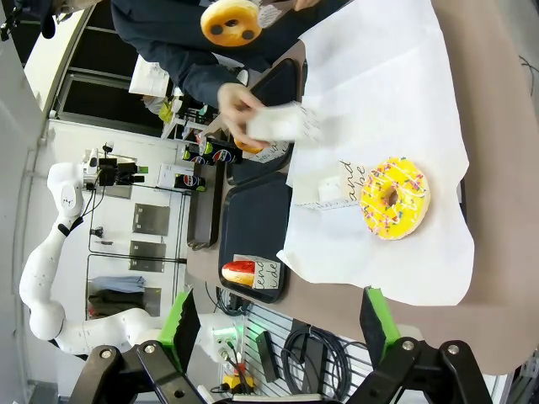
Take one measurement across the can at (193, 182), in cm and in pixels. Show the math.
Actual span ≈ 9.3 cm
Edge pixels: (175, 180), (205, 184)
Span in the image = √((205 - 175)² + (184 - 180)²) = 30 px
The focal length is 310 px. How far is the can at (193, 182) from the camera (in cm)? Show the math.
Distance = focal length × actual span / span in the image = 310 × 9.3 / 30 = 96.1 cm
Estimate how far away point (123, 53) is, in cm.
349.0
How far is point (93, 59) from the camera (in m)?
3.319
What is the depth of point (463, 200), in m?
0.281
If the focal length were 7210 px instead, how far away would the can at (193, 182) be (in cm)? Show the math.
Distance = focal length × actual span / span in the image = 7210 × 9.3 / 30 = 2235.1 cm
